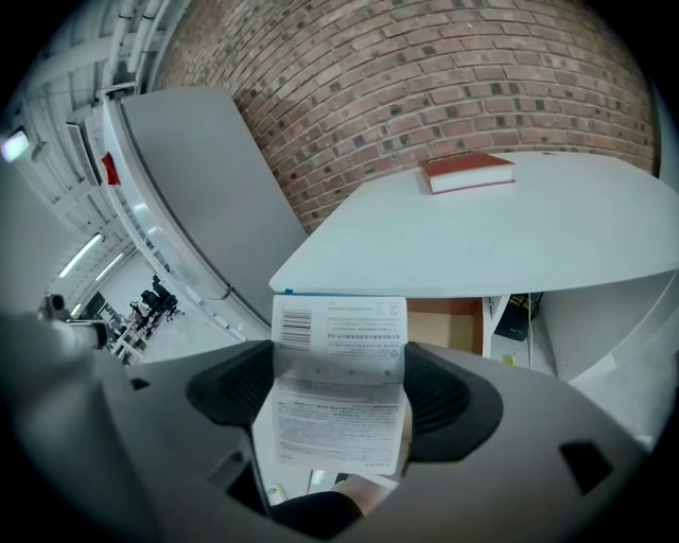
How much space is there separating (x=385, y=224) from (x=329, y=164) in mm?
566

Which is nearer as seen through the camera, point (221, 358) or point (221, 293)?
point (221, 358)

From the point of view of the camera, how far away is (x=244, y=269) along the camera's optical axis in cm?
57.1

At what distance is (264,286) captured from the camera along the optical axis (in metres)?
0.641

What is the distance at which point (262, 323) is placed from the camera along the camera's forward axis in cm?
60.8

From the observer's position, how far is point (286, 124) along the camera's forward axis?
57.8cm

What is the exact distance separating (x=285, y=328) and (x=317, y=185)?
0.799 m

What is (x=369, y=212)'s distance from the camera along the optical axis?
0.341m

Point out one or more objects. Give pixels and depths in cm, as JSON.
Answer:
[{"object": "white box", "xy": [340, 365], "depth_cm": 8.4}]

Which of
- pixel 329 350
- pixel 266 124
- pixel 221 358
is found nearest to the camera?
pixel 221 358

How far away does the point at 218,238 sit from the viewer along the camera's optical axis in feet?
1.605

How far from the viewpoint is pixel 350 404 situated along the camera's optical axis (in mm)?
78

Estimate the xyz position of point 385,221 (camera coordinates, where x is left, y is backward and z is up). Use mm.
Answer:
(-90, -274, 83)

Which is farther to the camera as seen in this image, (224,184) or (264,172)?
(264,172)

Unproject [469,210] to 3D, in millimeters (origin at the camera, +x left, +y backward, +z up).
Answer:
(-199, -189, 84)

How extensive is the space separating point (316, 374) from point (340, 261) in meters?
0.168

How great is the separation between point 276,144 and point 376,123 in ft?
1.615

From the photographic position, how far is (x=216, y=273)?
0.480m
